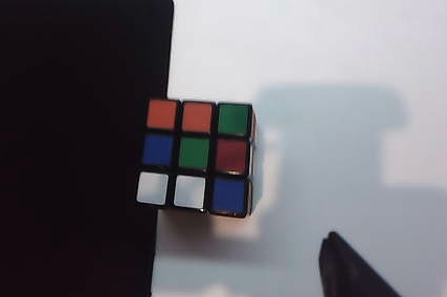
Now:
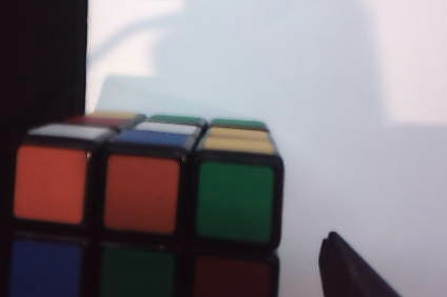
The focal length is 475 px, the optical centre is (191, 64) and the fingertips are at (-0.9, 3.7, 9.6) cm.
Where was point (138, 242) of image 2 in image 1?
[195, 135]
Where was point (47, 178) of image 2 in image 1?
[161, 112]
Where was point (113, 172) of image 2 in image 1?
[186, 109]
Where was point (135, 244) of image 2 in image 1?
[194, 136]
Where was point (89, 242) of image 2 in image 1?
[176, 136]
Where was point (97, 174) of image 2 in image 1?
[180, 109]
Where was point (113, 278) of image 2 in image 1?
[185, 150]
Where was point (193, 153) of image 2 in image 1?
[218, 102]
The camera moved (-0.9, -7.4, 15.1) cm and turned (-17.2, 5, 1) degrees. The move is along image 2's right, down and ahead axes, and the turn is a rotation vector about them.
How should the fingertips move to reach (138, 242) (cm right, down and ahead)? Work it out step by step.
Same point in image 1: (195, 135)
Lens distortion: small
With the camera's turn undone = (195, 135) rotated by (17.2, -5, -1) degrees = (153, -8)
Shift in y = -8 − 242 = -250 px
Pixels from centre = -8 − 64 = -72 px
Depth = (focal length × move down − pixels from centre × move ahead) / shift = (475 × (-7.4) − (-72) × 15.1) / (-250) = (-3515 − (-1087.2)) / (-250) = -2427.8 / (-250) = 9.7 cm
Right of the camera = (x − centre x) × depth / focal length = (138 − 191) × 9.7 / 475 = -1.1 cm
Down from the camera = (y − centre y) × depth / focal length = (242 − 64) × 9.7 / 475 = 3.6 cm
Offset = (right, down, depth) − fingertips = (-1.1, 3.6, 9.7) − (-0.9, 3.7, 9.6) = (-0.2, -0.1, 0.1) cm
Between the fingers? yes
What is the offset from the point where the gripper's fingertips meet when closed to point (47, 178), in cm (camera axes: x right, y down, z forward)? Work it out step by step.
Same point in image 1: (161, 112)
Lens distortion: small
With the camera's turn undone = (161, 112) rotated by (17.2, -5, -1) degrees = (118, -31)
Shift in y = -31 − 178 = -209 px
Pixels from centre = -31 − 64 = -95 px
Depth = (focal length × move down − pixels from centre × move ahead) / shift = (475 × (-7.4) − (-95) × 15.1) / (-209) = (-3515 − (-1434.5)) / (-209) = -2080.5 / (-209) = 10.0 cm
Right of the camera = (x − centre x) × depth / focal length = (47 − 191) × 10.0 / 475 = -3.0 cm
Down from the camera = (y − centre y) × depth / focal length = (178 − 64) × 10.0 / 475 = 2.4 cm
Offset = (right, down, depth) − fingertips = (-3.0, 2.4, 10.0) − (-0.9, 3.7, 9.6) = (-2.1, -1.3, 0.4) cm
Between the fingers? maybe
